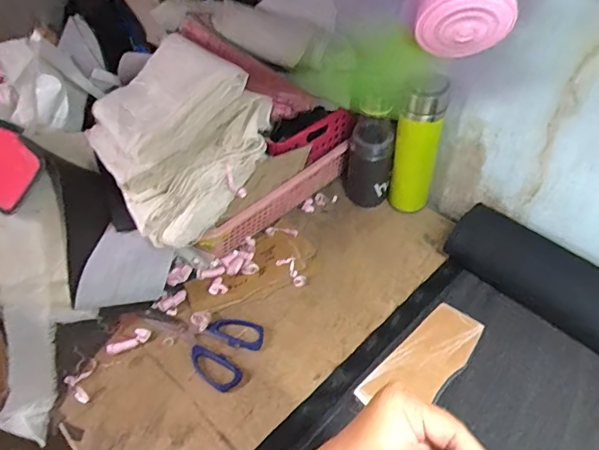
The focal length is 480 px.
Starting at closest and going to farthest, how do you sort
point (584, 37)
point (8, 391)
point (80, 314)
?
point (584, 37), point (8, 391), point (80, 314)

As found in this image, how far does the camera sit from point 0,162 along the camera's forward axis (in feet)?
1.966

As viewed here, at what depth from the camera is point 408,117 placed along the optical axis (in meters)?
0.675

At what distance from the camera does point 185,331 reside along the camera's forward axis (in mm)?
660

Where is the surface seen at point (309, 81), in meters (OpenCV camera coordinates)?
(0.015, -0.219, 0.726)

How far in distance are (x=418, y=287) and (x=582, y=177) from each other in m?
0.255

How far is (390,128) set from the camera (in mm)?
713

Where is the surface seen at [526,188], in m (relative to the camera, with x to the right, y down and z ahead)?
(0.316, -0.050, 0.664)

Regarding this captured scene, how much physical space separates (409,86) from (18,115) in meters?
0.535

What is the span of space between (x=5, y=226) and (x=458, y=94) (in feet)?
2.065

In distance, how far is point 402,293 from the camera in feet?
2.271

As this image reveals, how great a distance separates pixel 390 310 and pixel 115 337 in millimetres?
385

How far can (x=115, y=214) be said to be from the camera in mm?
662

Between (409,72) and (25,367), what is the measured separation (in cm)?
62.6

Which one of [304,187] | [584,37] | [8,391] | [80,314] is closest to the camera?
[584,37]

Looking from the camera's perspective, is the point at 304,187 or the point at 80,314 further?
the point at 304,187

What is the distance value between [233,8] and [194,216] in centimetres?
32.3

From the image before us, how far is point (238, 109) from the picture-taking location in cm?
60.5

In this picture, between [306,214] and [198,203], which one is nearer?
[198,203]

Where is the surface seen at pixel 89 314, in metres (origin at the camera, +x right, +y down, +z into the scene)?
(-0.283, 0.120, 0.642)

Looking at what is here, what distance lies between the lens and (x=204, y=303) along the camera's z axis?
68.5cm

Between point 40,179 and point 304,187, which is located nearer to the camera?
point 40,179

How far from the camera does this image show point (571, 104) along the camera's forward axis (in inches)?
21.86
